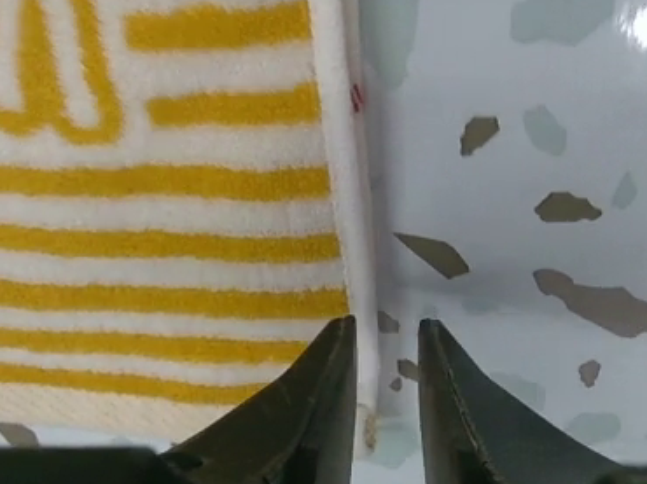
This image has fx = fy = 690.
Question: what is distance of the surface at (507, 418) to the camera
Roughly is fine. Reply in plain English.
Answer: Somewhere near 3 in.

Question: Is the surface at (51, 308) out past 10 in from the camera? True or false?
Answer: false

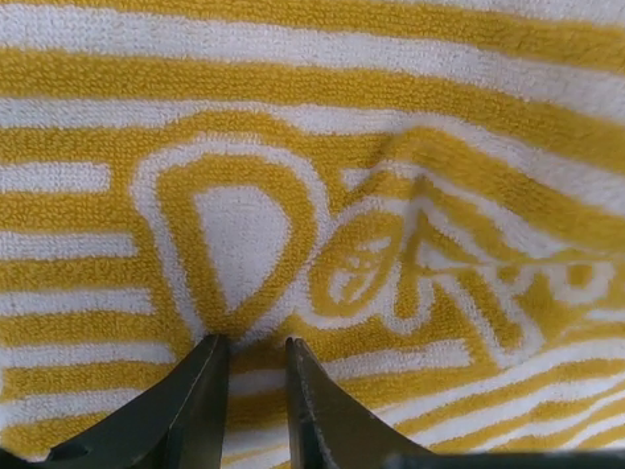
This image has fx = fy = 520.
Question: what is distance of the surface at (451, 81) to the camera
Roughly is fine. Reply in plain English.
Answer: Somewhere near 5 in.

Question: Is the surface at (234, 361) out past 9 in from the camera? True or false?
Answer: false

